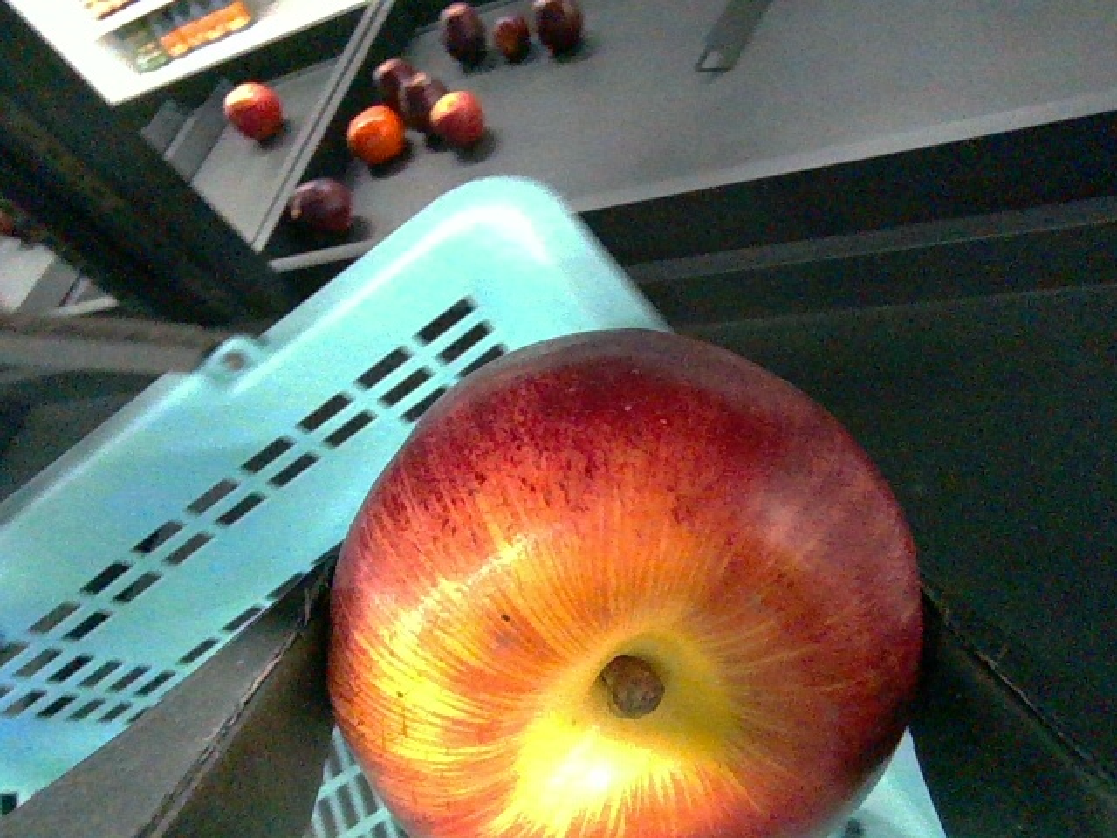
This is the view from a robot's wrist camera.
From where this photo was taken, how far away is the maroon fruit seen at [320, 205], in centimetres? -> Approx. 98.3 centimetres.
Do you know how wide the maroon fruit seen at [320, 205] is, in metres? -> Approx. 0.090 metres.
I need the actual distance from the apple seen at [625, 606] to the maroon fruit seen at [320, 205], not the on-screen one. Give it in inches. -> Approx. 40.7 inches.
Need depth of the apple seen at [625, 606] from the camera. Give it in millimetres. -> Approx. 67 millimetres.
